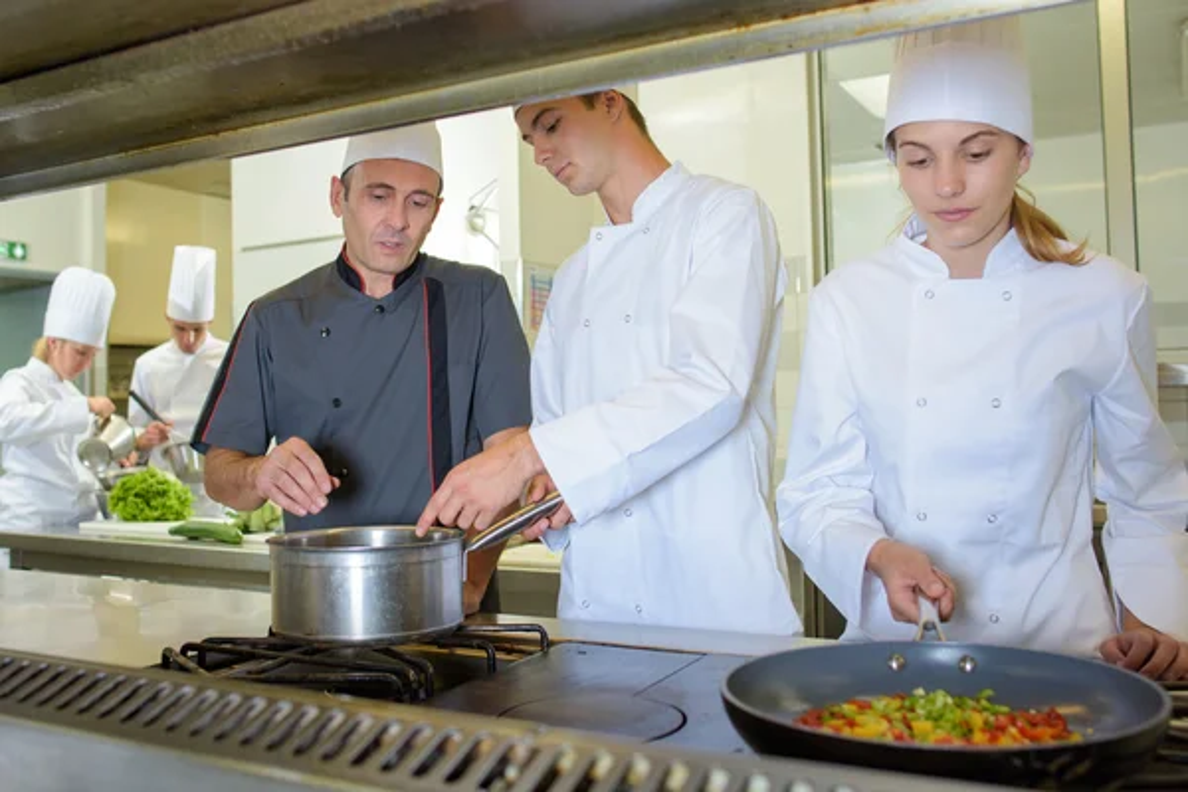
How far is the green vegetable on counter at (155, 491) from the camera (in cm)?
349.0
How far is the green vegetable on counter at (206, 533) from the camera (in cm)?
295.6
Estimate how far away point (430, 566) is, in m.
0.987
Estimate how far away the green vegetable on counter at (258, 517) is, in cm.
307.6
